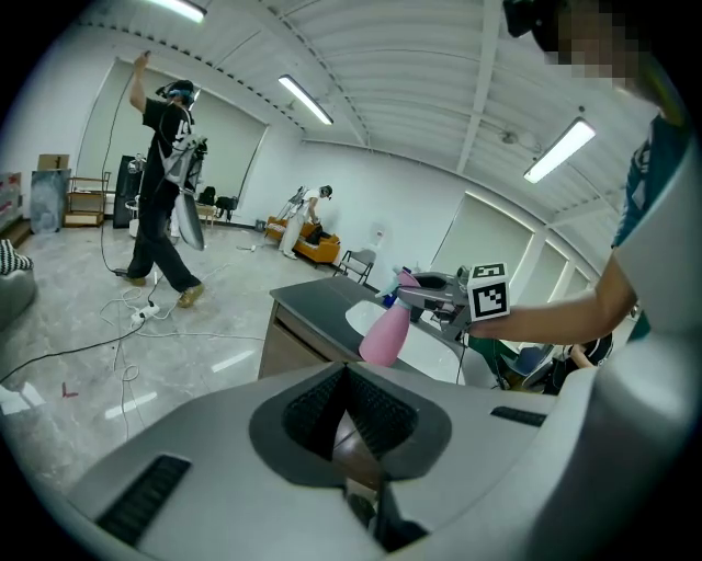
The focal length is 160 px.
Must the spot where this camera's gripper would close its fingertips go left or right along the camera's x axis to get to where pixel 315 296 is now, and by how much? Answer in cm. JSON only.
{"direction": "left", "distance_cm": 12.2}

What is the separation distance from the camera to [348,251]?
2.946 m

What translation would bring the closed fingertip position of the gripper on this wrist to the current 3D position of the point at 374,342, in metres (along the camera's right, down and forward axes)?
(0.043, 0.080, 0.222)

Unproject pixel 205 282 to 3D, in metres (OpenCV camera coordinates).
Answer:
(-1.499, 0.032, 1.396)

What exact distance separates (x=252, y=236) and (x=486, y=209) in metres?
4.913

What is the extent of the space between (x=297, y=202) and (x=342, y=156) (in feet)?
5.465

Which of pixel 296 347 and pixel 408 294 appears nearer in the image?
pixel 408 294

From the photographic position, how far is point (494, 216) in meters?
2.398

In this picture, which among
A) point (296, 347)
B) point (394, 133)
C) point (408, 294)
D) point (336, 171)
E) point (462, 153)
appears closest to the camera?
point (408, 294)

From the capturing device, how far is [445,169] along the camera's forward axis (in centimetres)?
242.6

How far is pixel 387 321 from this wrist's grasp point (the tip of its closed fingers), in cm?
23.3

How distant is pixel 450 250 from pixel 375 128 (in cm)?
271.6

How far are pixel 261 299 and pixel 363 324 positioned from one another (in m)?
1.479

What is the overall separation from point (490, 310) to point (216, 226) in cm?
440.9

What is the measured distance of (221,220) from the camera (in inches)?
121.68

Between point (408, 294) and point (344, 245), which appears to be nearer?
point (408, 294)

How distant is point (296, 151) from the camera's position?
3.762m

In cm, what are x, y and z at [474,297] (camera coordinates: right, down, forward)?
(18.5, 2.8, 21.2)

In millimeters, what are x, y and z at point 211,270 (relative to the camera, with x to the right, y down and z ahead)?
(-1643, -106, 1617)

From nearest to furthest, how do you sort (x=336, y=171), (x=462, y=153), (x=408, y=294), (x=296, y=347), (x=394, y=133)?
1. (x=408, y=294)
2. (x=296, y=347)
3. (x=462, y=153)
4. (x=394, y=133)
5. (x=336, y=171)

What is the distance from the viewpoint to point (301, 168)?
12.329 ft

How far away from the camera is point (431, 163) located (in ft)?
8.248

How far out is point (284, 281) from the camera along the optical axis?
222.3 cm

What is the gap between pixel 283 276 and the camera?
231.6cm

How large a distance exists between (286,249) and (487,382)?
3363 millimetres

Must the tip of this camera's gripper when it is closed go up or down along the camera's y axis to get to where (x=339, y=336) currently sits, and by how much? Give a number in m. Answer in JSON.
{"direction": "down", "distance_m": 0.088}

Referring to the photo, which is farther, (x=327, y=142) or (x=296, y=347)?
(x=327, y=142)
